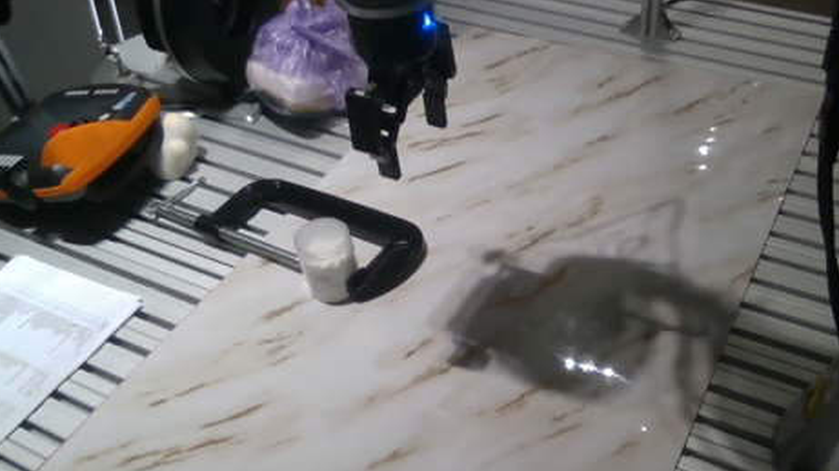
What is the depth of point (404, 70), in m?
0.755
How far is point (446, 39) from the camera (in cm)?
80.1
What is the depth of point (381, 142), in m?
0.754
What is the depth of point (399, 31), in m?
0.703
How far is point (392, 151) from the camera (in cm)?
77.8
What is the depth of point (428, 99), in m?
0.839
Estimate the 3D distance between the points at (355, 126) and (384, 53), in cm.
6.9
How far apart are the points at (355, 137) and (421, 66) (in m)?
0.090
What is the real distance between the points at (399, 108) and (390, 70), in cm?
3.5
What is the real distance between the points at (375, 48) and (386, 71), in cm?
2.5
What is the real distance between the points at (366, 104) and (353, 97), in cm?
1.4
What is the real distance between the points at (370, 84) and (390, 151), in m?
0.068
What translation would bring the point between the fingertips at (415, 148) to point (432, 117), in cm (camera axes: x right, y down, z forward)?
1.4, -3.6, 2.0
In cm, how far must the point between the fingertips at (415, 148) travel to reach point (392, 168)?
5.2
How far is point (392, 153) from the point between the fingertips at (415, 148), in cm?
5.9
